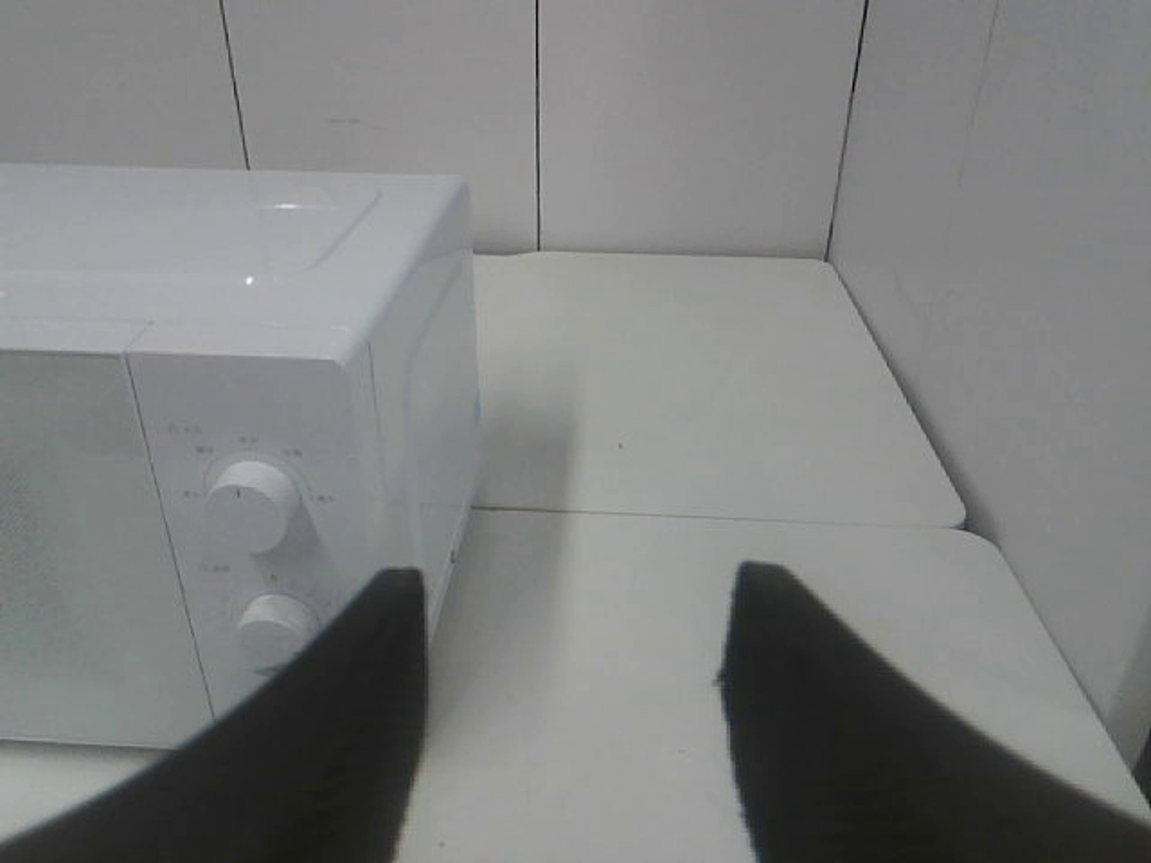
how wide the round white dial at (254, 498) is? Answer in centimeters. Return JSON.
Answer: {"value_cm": 3.6}
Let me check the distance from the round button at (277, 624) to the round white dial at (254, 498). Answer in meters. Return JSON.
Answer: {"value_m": 0.071}
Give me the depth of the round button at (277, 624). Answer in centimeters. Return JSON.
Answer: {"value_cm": 41.3}
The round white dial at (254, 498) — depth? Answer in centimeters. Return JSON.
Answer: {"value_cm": 37.9}
